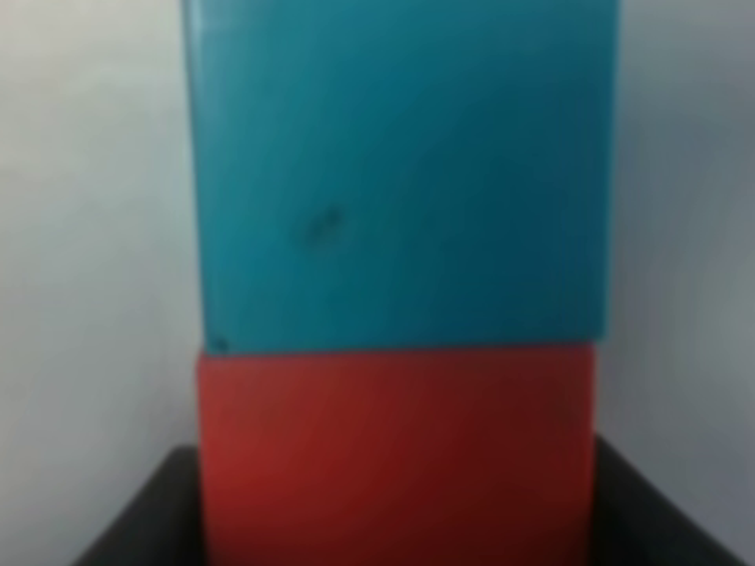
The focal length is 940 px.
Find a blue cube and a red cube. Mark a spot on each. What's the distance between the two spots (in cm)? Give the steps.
Blue cube: at (397, 130), depth ~ 8.7 cm
Red cube: at (397, 483), depth ~ 9.6 cm
Gap across the image ~ 3.5 cm
Depth gap = 9.6 - 8.7 = 0.9 cm
Straight-line distance = sqrt(gap across the image**2 + depth gap**2) = sqrt(3.5**2 + 0.9**2) = 3.6 cm
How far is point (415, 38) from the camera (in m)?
0.085
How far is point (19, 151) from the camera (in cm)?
12.7
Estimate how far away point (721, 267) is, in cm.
14.2
